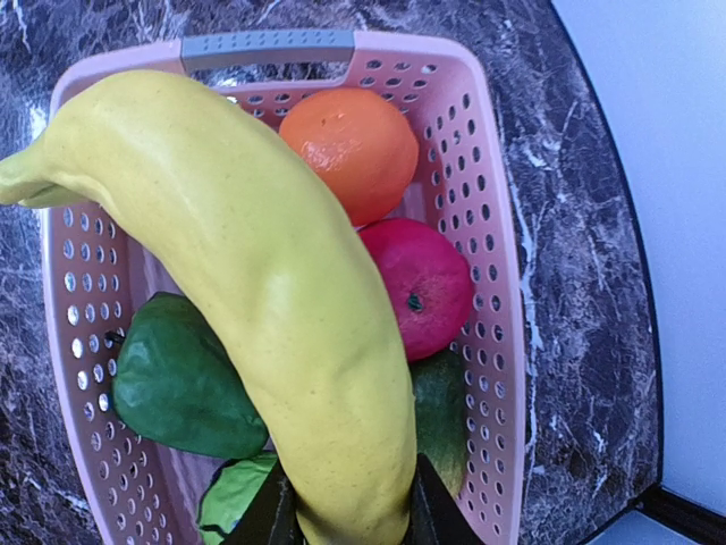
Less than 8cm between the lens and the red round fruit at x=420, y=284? Nope.
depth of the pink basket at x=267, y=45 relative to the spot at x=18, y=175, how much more 8.1cm.
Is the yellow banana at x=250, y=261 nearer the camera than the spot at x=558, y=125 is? Yep.
